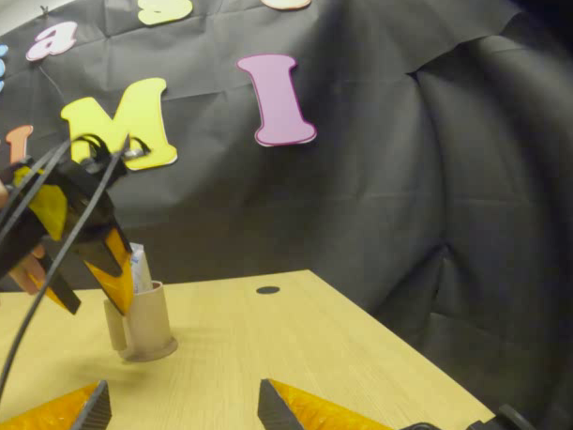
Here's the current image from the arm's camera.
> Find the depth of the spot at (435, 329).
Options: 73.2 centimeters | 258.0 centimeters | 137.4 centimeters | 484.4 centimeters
73.2 centimeters
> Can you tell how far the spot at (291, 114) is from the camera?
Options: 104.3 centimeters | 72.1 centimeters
72.1 centimeters
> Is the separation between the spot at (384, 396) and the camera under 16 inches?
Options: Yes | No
Yes
